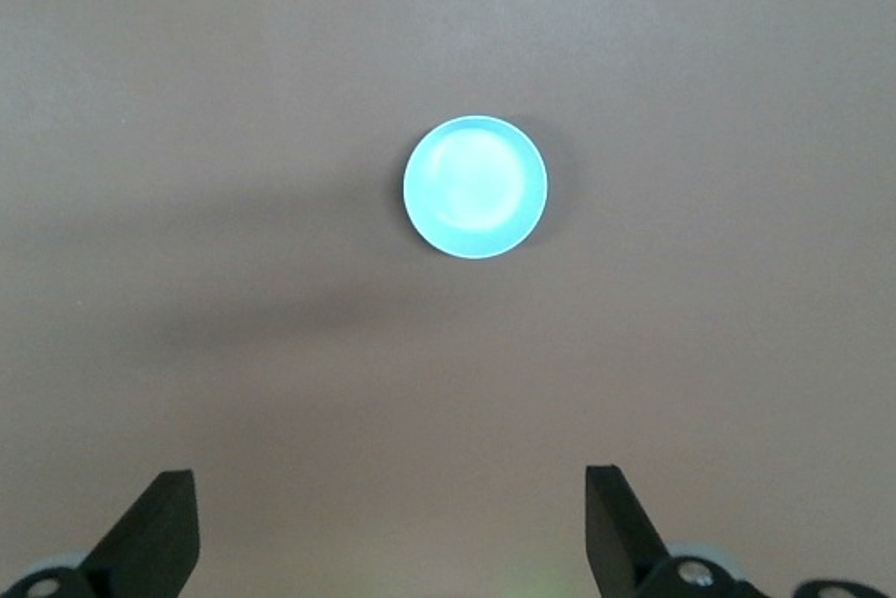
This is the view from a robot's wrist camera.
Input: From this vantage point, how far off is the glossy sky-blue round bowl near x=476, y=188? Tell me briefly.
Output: I'd estimate 59.1 cm.
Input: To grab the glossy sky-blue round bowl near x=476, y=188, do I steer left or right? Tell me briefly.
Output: Right.
